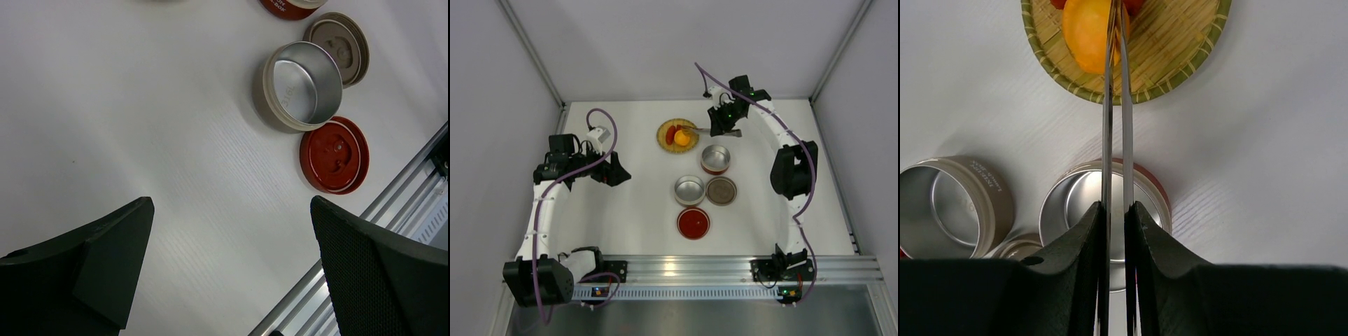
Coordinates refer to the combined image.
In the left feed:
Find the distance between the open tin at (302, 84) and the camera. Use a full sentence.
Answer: Along the camera's viewing axis, the open tin at (302, 84) is 15.7 in out.
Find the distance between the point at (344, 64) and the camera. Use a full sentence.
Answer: Along the camera's viewing axis, the point at (344, 64) is 17.0 in out.
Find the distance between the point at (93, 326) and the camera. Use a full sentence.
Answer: Along the camera's viewing axis, the point at (93, 326) is 3.5 in out.
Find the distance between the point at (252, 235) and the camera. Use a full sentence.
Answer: Along the camera's viewing axis, the point at (252, 235) is 14.2 in out.
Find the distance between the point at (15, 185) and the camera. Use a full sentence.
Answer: Along the camera's viewing axis, the point at (15, 185) is 10.7 in out.
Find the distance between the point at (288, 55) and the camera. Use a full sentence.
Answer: Along the camera's viewing axis, the point at (288, 55) is 14.8 in out.
